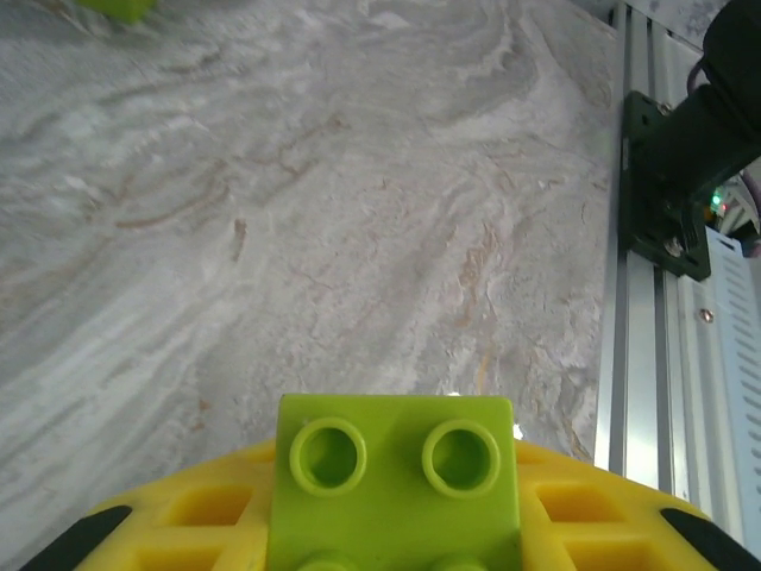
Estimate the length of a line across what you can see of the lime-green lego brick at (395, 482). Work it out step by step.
Actual size ≈ 3.0 cm
Endpoints: (276, 482), (516, 482)
Apparent size = 516 - 276 = 240 px
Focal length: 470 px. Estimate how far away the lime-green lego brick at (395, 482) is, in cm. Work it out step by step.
Depth = focal length · actual size / apparent size = 470 · 3.0 / 240 = 5.9 cm
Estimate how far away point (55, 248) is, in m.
0.183
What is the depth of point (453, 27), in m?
0.381
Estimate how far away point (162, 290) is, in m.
0.189
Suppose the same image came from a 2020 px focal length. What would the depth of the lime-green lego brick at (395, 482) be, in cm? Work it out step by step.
Depth = focal length · actual size / apparent size = 2020 · 3.0 / 240 = 25.2 cm
